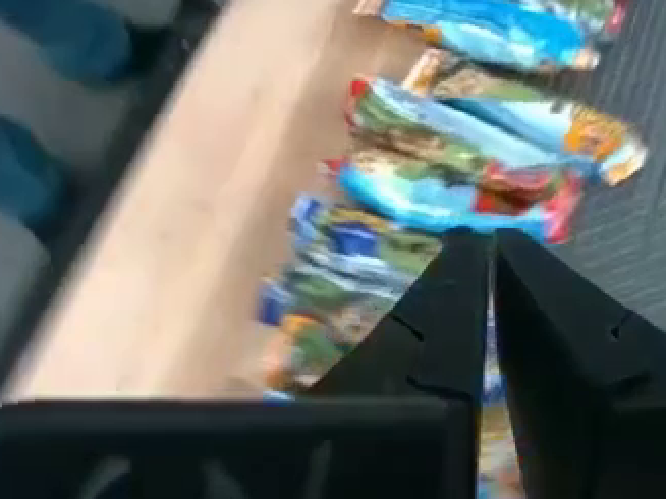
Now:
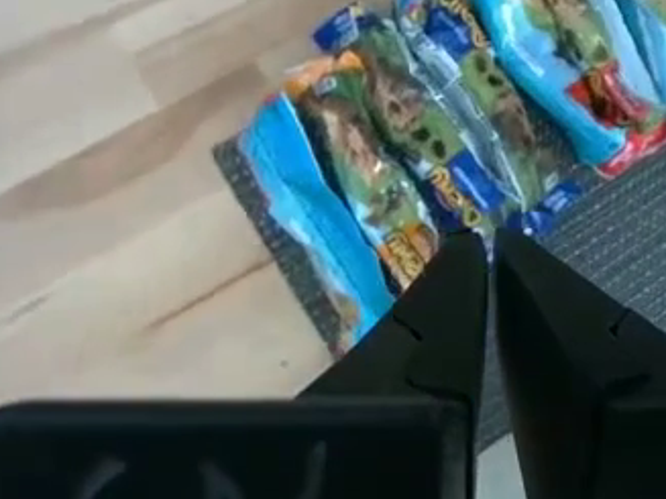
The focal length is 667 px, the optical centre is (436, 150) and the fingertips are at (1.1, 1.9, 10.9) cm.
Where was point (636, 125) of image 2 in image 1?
[544, 193]
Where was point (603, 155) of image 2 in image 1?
[540, 234]
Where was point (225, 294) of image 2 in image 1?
out of view
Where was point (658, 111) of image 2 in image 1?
[555, 167]
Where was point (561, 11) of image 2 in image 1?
[424, 154]
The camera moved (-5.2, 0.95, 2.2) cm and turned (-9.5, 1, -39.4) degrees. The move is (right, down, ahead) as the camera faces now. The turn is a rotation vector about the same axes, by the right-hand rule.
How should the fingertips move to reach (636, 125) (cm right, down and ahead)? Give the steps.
Match in image 1: (544, 193)
Lens distortion: small
With the camera's turn undone = (544, 193) rotated by (9.5, -1, 39.4) degrees = (517, 145)
Disparity in x = 517 - 636 = -119 px
Pixels from centre = 517 - 436 = 81 px
Depth = (focal length * move right - pixels from centre * move ahead) / disparity = (667 * (-5.2) - 81 * 2.2) / (-119) = (-3468.4 - 178.2) / (-119) = -3646.6 / (-119) = 30.6 cm
Right of the camera = (x - centre x) * depth / focal length = (636 - 436) * 30.6 / 667 = 9.2 cm
Down from the camera = (y - centre y) * depth / focal length = (125 - 150) * 30.6 / 667 = -1.1 cm
From the fingertips = (right, down, depth) - fingertips = (9.2, -1.1, 30.6) - (1.1, 1.9, 10.9) = (8.1, -3.0, 19.7) cm
Between the fingers? no
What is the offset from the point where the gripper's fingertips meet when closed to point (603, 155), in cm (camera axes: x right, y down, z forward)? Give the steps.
Match in image 1: (540, 234)
Lens distortion: small
With the camera's turn undone = (540, 234) rotated by (9.5, -1, 39.4) degrees = (488, 174)
Disparity in x = 488 - 603 = -115 px
Pixels from centre = 488 - 436 = 52 px
Depth = (focal length * move right - pixels from centre * move ahead) / disparity = (667 * (-5.2) - 52 * 2.2) / (-115) = (-3468.4 - 114.4) / (-115) = -3582.8 / (-115) = 31.2 cm
Right of the camera = (x - centre x) * depth / focal length = (603 - 436) * 31.2 / 667 = 7.8 cm
Down from the camera = (y - centre y) * depth / focal length = (155 - 150) * 31.2 / 667 = 0.2 cm
From the fingertips = (right, down, depth) - fingertips = (7.8, 0.2, 31.2) - (1.1, 1.9, 10.9) = (6.7, -1.7, 20.3) cm
Between the fingers? no
